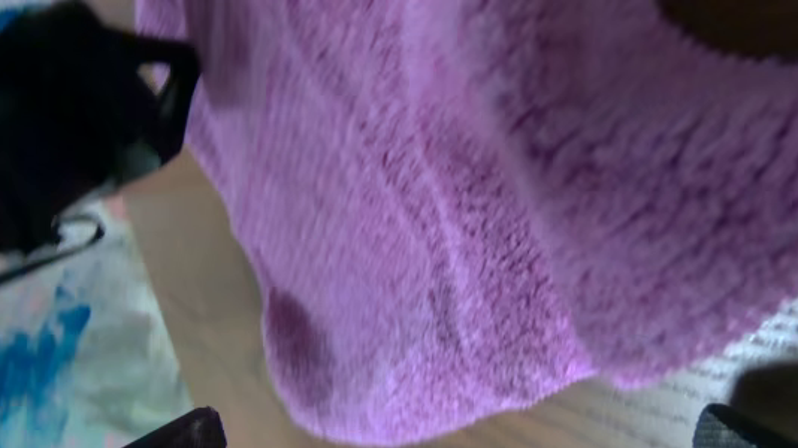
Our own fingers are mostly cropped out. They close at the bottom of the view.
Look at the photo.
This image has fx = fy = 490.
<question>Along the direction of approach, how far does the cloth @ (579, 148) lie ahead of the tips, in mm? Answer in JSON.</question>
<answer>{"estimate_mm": 16}</answer>
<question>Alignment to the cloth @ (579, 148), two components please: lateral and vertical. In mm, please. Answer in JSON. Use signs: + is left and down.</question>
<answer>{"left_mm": -23, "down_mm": -54}</answer>
